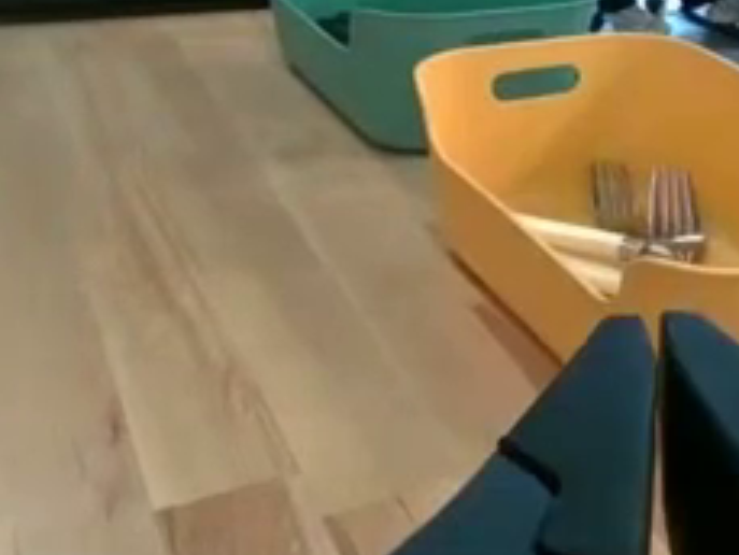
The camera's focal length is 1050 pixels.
(1) Is the point at (253,59) nearer to the point the photo was taken from than the point at (404,185)? Yes or no?
Solution: no
(2) Is the point at (108,350) nearer to the point the photo was taken from than the point at (572,417)? Yes or no?
Solution: no
(3) Is the point at (275,369) nearer to the point the photo was taken from than the point at (711,401)? Yes or no?
Solution: no
(4) Depth of the point at (292,153) from the viewer?
Solution: 21.4in
